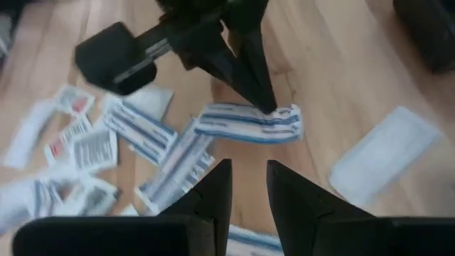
> If this image had been mistakenly mirrored left-to-right, on which side of the thin white packet at (x=18, y=156) would the blue-striped white packet at (x=231, y=121) appear, right or left?
a. right
b. left
b.
> Reading this photo left to right like a line of text, which comes first, the blue-striped white packet at (x=231, y=121) or the thin white packet at (x=18, y=156)?
a. the blue-striped white packet
b. the thin white packet
b.
